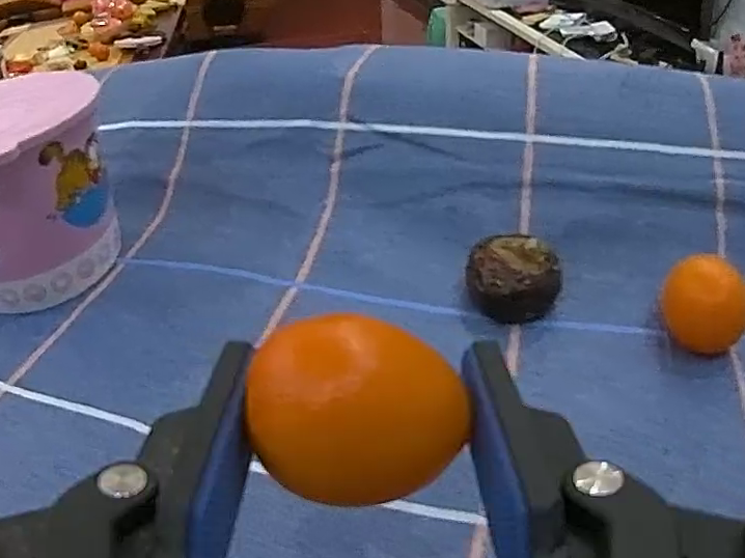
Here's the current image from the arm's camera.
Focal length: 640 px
**Looking at a see-through print of this image from the printed side, is the dark round fruit at pixel (513,278) to the right or left of the pink cartoon mug at pixel (9,191)? Answer in JSON.**
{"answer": "right"}

**To bring the pink cartoon mug at pixel (9,191) into the middle of the view after focusing on the dark round fruit at pixel (513,278), should I tell the operator to pan left or right? Answer in JSON.**
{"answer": "left"}

